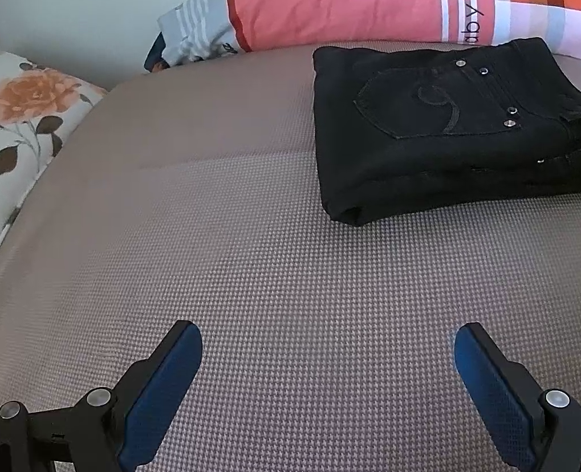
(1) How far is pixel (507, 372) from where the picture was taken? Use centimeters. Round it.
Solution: 7 centimeters.
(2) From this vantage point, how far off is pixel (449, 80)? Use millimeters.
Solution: 283 millimeters.
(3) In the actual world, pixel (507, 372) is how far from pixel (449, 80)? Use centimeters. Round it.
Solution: 29 centimeters.
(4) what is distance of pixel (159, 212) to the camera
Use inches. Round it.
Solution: 11 inches.
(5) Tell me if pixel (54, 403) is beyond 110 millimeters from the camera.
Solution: Yes.
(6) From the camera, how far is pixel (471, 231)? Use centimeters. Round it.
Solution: 21 centimeters.
